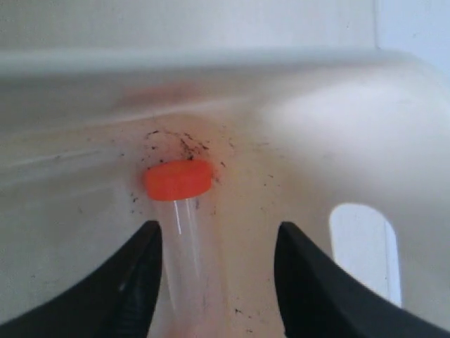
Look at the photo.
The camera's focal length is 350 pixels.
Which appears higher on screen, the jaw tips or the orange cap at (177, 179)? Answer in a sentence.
In the picture, the orange cap at (177, 179) appears higher than the jaw tips.

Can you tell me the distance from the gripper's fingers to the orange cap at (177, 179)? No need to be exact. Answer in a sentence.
I'd put it at 6 centimetres.

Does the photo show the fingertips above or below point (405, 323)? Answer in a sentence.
In the photo, the fingertips are above point (405, 323).

